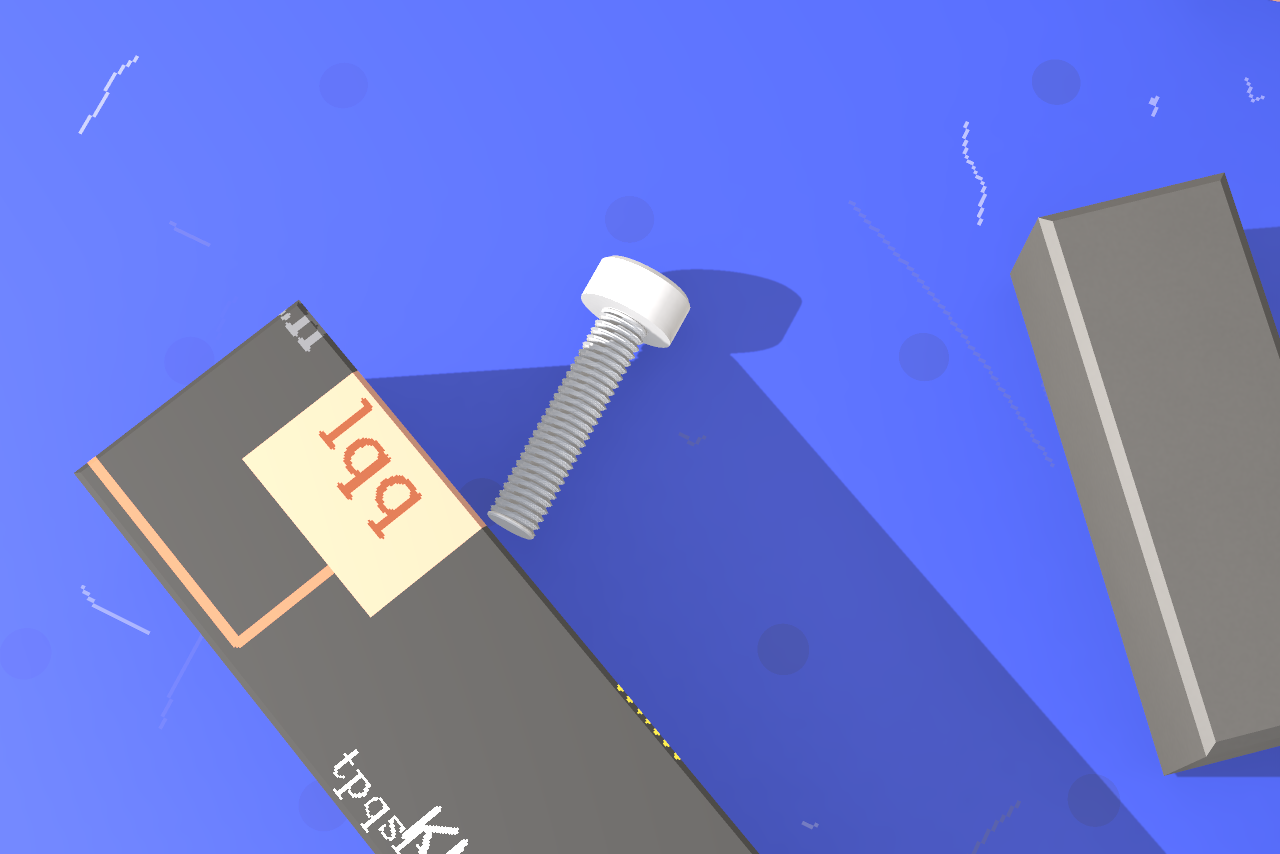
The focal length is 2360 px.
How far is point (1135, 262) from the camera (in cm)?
33.2
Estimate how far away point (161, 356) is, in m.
0.358
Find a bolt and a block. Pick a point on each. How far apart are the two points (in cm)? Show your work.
Bolt: at (620, 327), depth ≈ 34.9 cm
Block: at (1171, 448), depth ≈ 32.6 cm
Gap in the image plane ≈ 7.8 cm
Depth gap = 34.9 - 32.6 = 2.3 cm
Distance = √(gap in the image plane² + depth gap²) = √(7.8² + 2.3²) = 8.1 cm
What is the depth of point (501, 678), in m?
0.304
